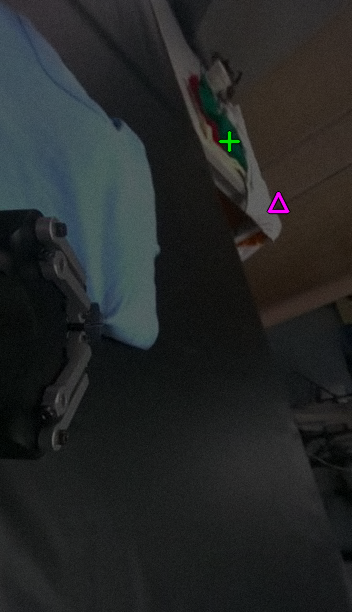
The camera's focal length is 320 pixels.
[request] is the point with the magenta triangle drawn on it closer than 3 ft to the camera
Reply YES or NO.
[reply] NO.
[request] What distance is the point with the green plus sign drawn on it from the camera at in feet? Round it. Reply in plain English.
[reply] The camera is 3 ft from the point with the green plus sign drawn on it.
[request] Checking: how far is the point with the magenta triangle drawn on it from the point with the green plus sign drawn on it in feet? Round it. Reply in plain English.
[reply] roughly 4 ft
